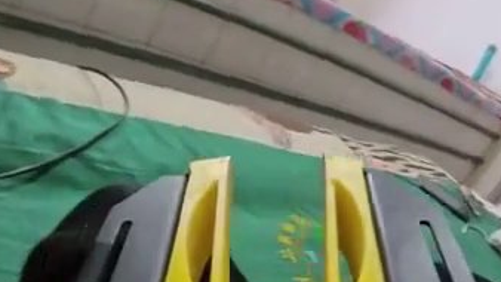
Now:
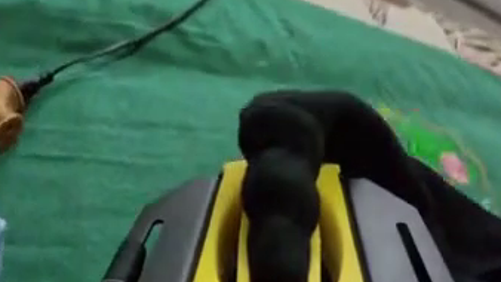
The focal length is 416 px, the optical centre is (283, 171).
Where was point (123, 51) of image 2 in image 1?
[28, 174]
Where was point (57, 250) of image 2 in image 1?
out of view
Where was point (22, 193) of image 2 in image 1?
out of view
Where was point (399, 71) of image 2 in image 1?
[306, 185]
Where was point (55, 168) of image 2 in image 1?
out of view
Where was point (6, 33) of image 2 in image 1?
out of view
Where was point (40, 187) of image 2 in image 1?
out of view
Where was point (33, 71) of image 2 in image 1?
out of view
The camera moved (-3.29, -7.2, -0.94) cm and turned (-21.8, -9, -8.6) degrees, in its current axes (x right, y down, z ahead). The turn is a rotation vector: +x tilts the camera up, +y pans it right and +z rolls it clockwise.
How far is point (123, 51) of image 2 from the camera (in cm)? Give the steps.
Match in image 1: (28, 174)
Lens distortion: too large to triangulate
Estimated depth ≈ 49.2 cm
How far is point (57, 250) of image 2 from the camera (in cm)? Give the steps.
Match in image 1: out of view, so can't triangulate
Estimated depth ≈ 33.0 cm
